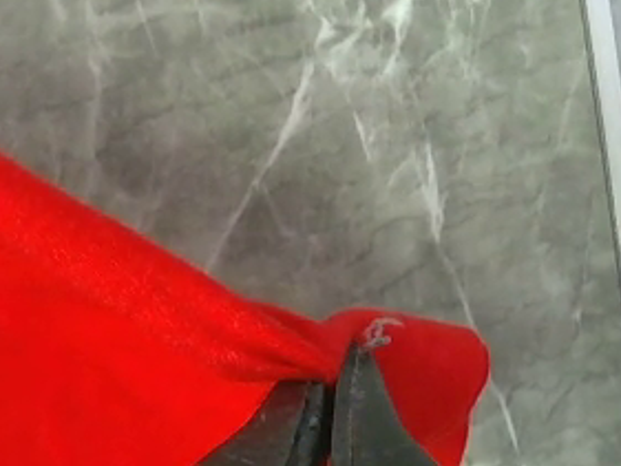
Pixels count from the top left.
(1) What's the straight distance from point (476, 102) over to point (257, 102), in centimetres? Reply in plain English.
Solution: Approximately 7.2 cm.
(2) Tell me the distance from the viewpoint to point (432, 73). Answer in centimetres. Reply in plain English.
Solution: Depth: 28.8 cm.
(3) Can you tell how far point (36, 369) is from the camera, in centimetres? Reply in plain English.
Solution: Depth: 25.4 cm.
